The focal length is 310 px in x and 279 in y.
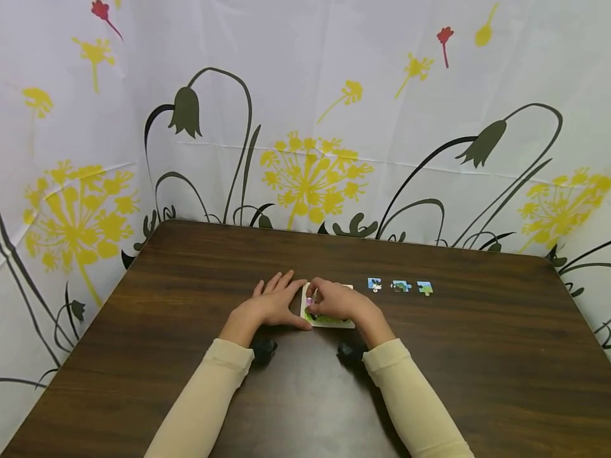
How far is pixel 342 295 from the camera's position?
55.7 cm

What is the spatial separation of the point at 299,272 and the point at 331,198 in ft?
0.69

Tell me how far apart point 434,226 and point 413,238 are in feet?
0.21

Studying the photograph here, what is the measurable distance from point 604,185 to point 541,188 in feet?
0.47

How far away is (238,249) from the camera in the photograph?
76.0cm

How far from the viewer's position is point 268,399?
518mm

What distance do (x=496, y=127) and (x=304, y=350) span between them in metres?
0.61

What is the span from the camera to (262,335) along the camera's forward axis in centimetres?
57.1

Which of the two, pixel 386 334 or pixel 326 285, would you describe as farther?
pixel 326 285

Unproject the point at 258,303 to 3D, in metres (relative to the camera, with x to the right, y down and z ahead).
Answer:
(-0.079, 0.140, 0.531)

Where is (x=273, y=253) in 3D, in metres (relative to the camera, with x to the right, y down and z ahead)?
(-0.076, 0.065, 0.757)

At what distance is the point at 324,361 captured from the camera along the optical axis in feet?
1.87

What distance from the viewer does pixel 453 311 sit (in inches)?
26.10

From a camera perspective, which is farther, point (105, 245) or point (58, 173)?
point (105, 245)

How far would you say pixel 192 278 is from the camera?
68.5 cm

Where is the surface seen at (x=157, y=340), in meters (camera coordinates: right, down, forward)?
(-0.273, 0.229, 0.585)

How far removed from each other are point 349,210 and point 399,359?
0.41 m

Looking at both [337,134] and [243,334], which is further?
[337,134]

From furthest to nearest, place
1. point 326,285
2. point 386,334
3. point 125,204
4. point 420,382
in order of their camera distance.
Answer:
point 125,204 → point 326,285 → point 386,334 → point 420,382

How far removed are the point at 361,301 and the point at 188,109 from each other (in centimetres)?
52.5

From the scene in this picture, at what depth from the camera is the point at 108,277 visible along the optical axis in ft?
2.24

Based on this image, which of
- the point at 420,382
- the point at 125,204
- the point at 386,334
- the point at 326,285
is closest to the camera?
the point at 420,382

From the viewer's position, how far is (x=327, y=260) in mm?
752
